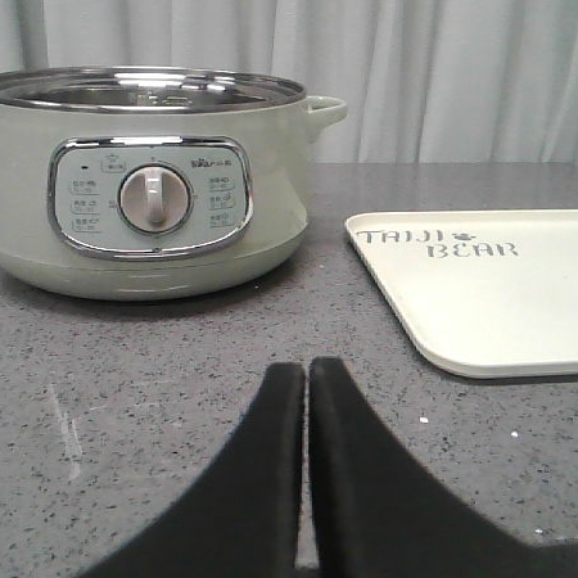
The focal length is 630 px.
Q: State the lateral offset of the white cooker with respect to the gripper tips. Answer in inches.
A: left 3.7 inches
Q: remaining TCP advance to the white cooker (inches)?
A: roughly 10.0 inches
